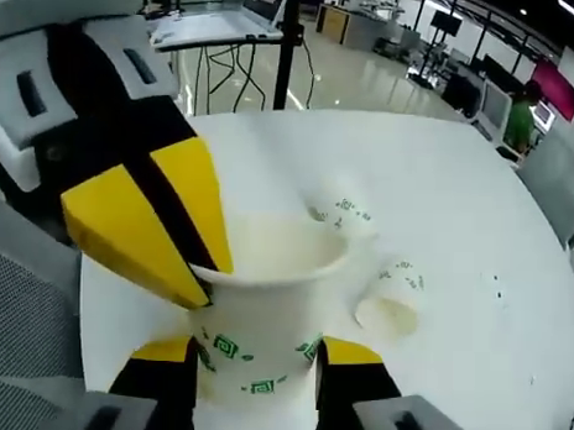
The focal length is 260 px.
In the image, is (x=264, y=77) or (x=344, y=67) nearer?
(x=264, y=77)

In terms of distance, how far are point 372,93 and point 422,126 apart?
237.7cm

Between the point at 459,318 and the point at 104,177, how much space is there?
415 millimetres

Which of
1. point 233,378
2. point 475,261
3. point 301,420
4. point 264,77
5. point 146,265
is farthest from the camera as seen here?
point 264,77

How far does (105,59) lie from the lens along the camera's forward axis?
68 mm

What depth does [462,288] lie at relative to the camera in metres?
0.33

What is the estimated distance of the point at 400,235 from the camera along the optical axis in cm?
36.5

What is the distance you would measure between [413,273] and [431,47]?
15.626 feet

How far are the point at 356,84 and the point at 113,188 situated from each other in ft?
10.42

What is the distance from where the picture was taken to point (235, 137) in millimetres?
434

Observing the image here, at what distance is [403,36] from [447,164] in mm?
5054

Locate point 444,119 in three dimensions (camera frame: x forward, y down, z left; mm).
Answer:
(2737, -1199, -2067)

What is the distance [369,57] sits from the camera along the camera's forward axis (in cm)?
378.9

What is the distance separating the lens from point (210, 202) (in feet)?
0.26

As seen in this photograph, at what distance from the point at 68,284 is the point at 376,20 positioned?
5.08 m

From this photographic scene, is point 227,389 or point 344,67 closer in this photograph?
point 227,389

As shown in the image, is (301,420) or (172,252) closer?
(172,252)

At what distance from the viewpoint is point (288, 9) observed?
0.49 m

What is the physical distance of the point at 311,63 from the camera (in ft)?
9.51

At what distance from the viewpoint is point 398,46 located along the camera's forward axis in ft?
12.60

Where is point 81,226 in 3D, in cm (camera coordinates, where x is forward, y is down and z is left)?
(4.9, 0.3, 5.0)

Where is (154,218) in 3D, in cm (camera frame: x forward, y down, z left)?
(6.5, 0.1, 3.6)

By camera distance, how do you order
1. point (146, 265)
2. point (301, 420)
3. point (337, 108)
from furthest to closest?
point (337, 108), point (301, 420), point (146, 265)
